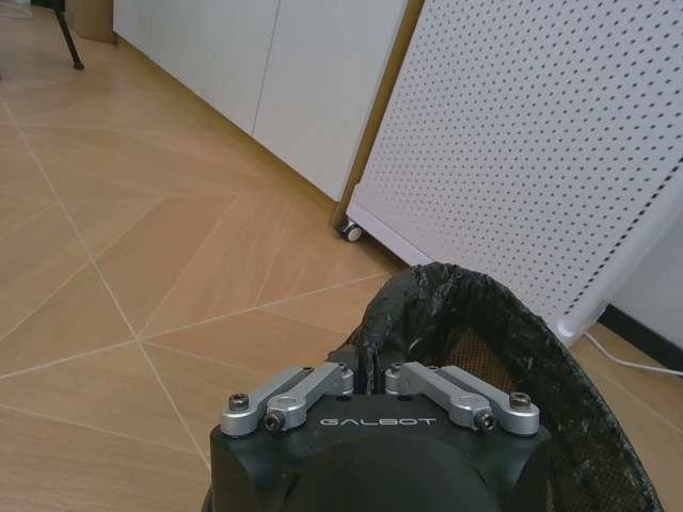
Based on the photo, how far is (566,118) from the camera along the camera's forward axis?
665mm

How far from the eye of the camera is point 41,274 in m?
0.653

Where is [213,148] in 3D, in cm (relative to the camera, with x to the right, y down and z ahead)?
(-39.8, -34.8, 128.7)

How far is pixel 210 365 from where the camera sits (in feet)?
2.006

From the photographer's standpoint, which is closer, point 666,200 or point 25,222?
point 666,200

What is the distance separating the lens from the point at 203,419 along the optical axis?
21.06 inches

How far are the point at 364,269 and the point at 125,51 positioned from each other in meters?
1.698

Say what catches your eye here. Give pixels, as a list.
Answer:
- bin (512,353)

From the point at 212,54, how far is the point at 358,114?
25.99 inches

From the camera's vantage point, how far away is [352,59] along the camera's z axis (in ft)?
3.077

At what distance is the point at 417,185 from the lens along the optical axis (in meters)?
0.885

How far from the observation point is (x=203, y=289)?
2.432 ft

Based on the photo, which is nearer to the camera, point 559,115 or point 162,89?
point 559,115

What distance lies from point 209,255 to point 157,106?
0.897 m

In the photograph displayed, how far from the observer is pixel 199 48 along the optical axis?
4.514 ft

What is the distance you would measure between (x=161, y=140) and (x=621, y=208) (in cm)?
115.2

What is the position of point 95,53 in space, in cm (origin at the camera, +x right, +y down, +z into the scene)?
(-103.9, -87.2, 174.3)

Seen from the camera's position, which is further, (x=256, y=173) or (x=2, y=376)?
(x=256, y=173)
